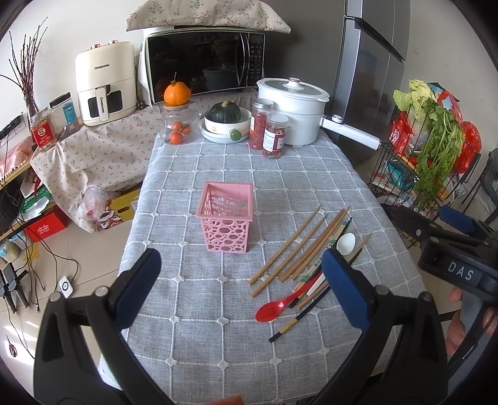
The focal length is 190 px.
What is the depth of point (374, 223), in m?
0.368
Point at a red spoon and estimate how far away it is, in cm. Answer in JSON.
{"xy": [274, 308], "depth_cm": 25.0}
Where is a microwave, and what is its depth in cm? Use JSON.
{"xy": [206, 58], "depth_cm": 53.5}
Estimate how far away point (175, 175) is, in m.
0.466
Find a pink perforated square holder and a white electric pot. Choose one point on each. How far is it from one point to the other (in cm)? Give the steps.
Pink perforated square holder: at (225, 206), depth ≈ 33.9 cm
White electric pot: at (301, 102), depth ≈ 46.5 cm
Difference across the image ≈ 33.9 cm
Depth difference = 46.5 - 33.9 = 12.6 cm
Distance = √(difference across the image² + depth difference²) = √(33.9² + 12.6²) = 36.2 cm
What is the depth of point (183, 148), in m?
0.556
